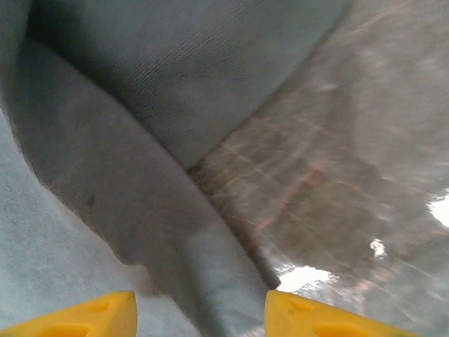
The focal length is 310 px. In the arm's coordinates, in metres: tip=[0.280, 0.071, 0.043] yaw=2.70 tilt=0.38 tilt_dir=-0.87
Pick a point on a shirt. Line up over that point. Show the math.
Shirt: at (212, 294)
Spot straight below the gripper: (219, 271)
Offset right in the image ≈ -0.003 m
Offset up in the image ≈ -0.010 m
Image right, in the arm's axes = (cos(yaw), sin(yaw)) = (cos(2.70), sin(2.70)) = (-0.904, 0.427)
Image up, in the arm's axes = (-sin(yaw), cos(yaw)) = (-0.427, -0.904)
Move = offset right · image right + offset up · image up = -0.003 · (-0.904, 0.427) + (-0.010) · (-0.427, -0.904) = (0.007, 0.008) m
Target = tip + move = (0.280, 0.071) + (0.007, 0.008) = (0.287, 0.079) m
Length of the move = √(0.007² + 0.008²) = 0.011 m
Lined up before the move (within 0.02 m)? 0.011 < 0.02, so yes
